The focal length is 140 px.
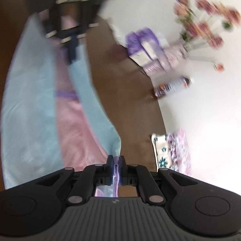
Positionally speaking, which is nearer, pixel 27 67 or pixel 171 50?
pixel 27 67

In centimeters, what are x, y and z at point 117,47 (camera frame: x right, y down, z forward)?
(-1.1, -27.6, 47.5)

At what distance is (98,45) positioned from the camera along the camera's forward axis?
36.3cm

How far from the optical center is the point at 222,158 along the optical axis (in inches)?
18.47

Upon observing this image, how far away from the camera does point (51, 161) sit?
6.04 inches

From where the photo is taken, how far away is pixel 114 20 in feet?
3.564

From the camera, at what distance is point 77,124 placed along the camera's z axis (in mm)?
215

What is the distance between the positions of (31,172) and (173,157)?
1.301 ft

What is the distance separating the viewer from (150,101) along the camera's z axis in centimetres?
56.5

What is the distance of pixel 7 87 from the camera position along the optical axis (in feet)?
0.420

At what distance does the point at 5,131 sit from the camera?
115 millimetres

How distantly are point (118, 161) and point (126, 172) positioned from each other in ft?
0.084

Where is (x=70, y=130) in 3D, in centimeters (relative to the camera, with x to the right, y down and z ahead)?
(-7.5, 1.5, 20.1)

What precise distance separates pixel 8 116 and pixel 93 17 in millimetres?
178

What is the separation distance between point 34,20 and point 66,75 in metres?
0.152

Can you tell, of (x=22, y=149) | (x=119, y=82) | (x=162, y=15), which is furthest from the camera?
(x=162, y=15)

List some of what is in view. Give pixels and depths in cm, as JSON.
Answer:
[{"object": "garment", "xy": [29, 111], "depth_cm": 14.6}]

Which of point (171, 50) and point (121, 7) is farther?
point (121, 7)
